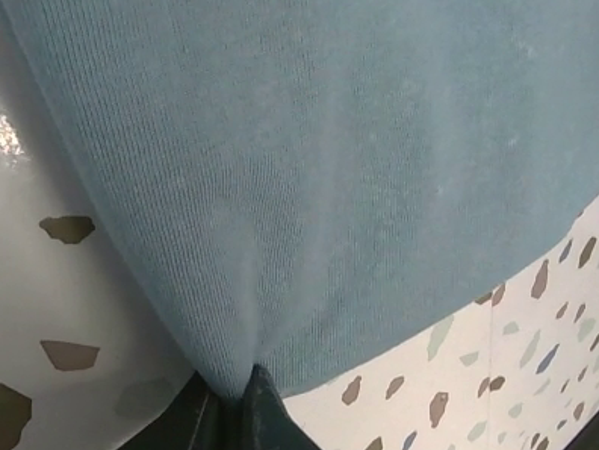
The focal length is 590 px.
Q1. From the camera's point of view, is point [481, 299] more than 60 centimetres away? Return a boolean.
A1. False

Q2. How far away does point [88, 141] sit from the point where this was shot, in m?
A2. 0.100 metres

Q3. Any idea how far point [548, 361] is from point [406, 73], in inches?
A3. 8.7 inches

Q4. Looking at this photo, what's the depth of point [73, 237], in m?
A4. 0.111 metres

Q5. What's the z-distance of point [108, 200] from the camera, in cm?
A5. 10.5 centimetres

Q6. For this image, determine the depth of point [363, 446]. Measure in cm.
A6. 21.4 centimetres

